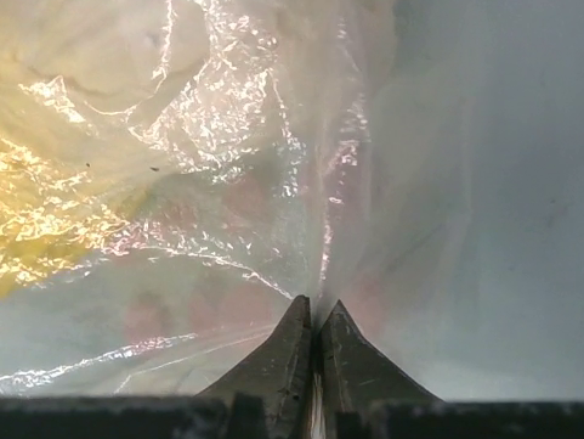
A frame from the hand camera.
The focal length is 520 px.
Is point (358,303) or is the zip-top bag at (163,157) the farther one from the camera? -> The zip-top bag at (163,157) is the more distant one.
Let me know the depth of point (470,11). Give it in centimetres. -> Its depth is about 14.5 centimetres.
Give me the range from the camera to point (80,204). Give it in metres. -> That's 0.210 metres.
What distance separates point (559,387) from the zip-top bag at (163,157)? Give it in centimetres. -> About 14.9 centimetres, straight-line.
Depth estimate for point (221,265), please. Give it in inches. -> Maybe 7.6 inches.
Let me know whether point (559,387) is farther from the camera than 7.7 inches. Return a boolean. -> false
